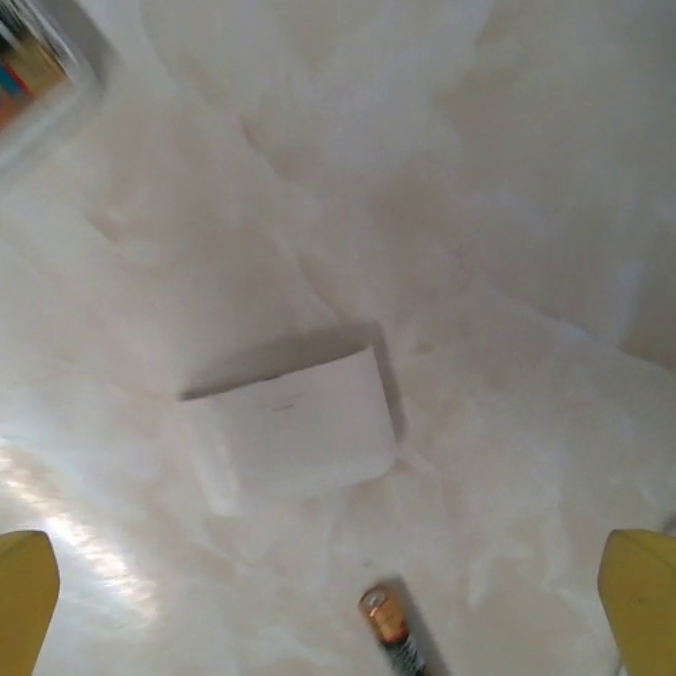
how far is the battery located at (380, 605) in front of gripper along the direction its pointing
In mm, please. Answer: about 46 mm
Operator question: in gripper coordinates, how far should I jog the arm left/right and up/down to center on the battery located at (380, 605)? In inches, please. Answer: right: 0.6 in, down: 2.6 in
